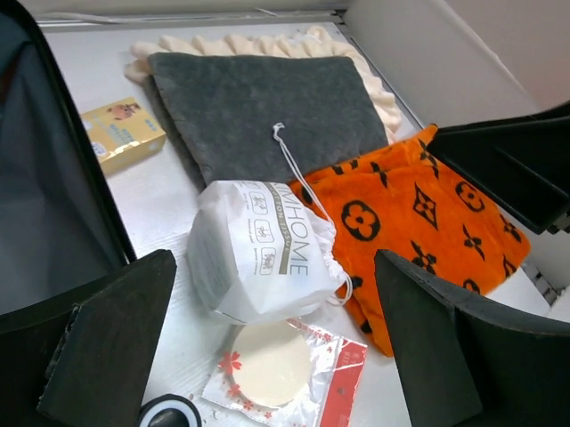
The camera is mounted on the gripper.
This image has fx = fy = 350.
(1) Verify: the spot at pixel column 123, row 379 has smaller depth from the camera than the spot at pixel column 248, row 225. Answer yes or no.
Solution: yes
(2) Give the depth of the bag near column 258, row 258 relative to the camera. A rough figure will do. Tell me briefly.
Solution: 291 millimeters or so.
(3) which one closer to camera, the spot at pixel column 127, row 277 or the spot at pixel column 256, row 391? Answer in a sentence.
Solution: The spot at pixel column 127, row 277 is nearer the lens.
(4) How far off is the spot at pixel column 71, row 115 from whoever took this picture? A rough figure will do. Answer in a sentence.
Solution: Its depth is about 288 millimeters.
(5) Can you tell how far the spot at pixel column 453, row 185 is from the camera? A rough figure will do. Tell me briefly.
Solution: Somewhere near 590 millimeters.
